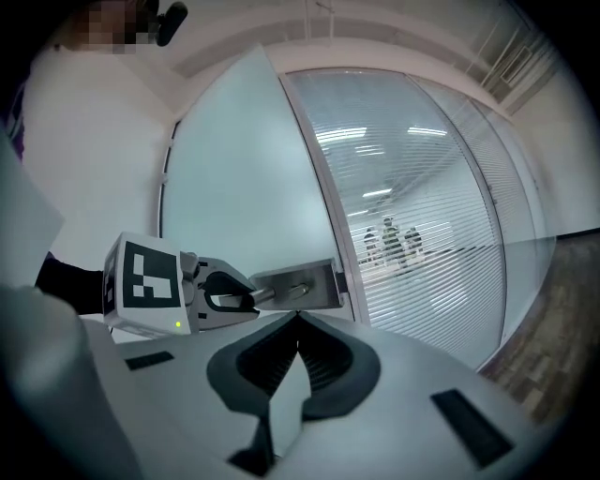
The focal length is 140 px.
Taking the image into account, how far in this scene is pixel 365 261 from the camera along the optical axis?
48.8 centimetres

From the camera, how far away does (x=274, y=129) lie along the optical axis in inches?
24.30

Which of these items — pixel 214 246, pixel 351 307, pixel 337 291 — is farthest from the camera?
pixel 214 246

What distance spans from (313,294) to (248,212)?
48.4 centimetres

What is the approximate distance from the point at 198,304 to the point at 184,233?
2.204 feet

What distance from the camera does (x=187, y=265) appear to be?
0.13 m

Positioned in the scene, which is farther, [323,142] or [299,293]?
[323,142]

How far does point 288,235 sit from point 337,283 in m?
0.38

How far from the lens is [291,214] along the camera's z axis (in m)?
0.55

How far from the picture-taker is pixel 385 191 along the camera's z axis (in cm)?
50.9

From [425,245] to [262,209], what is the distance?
0.69 m

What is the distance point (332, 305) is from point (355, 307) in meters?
0.35

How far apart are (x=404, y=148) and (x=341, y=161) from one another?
352mm

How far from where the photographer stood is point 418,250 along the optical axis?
18.63 inches

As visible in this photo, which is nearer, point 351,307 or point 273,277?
point 273,277

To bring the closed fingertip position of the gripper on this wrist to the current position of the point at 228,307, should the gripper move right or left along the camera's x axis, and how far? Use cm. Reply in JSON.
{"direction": "left", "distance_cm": 8.9}

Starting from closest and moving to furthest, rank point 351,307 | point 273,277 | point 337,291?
point 337,291 → point 273,277 → point 351,307

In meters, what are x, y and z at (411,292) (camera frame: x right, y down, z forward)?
(0.442, 0.201, 0.459)

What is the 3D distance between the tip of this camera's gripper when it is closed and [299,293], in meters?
0.09

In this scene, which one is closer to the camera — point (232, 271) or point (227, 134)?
point (232, 271)

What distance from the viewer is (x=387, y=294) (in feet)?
1.54

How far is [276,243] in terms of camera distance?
0.54 m

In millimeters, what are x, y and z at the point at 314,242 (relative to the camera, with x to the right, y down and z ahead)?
(54, 3, 526)

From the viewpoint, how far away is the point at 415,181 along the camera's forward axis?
1.646 feet

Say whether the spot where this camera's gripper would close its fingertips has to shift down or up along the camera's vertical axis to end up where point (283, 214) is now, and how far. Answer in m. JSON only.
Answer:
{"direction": "up", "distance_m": 0.162}

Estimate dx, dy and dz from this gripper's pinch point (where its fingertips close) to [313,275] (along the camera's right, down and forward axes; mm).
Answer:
(26, -5, 90)

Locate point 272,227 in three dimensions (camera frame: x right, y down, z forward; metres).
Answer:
(-0.110, -0.057, 0.549)
